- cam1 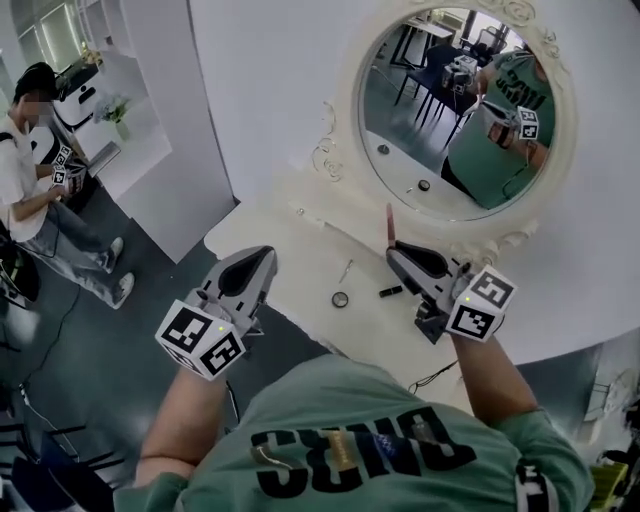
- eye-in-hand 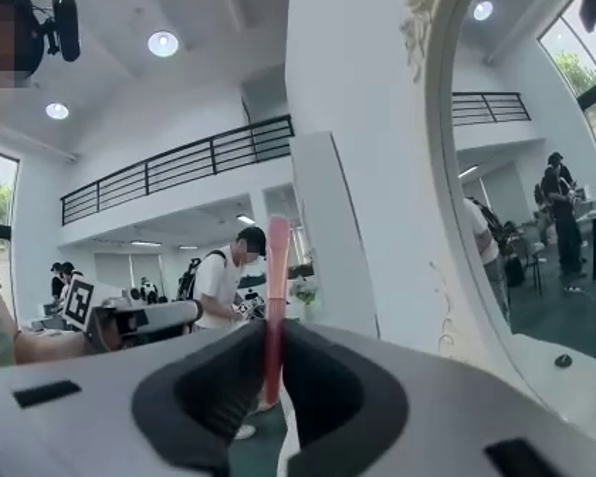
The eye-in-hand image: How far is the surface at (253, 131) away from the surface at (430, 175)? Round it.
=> The distance is about 3.7 metres.
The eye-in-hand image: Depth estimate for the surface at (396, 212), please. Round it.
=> 0.6 metres.
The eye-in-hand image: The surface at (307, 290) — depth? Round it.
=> The camera is 1.5 metres from the surface at (307, 290).
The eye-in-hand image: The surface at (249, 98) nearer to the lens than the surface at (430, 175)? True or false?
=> false
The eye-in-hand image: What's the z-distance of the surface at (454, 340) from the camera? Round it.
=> I'd estimate 0.4 metres.
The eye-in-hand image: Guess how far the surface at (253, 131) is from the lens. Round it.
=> 3.5 metres.
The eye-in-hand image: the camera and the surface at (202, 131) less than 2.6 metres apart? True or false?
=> false
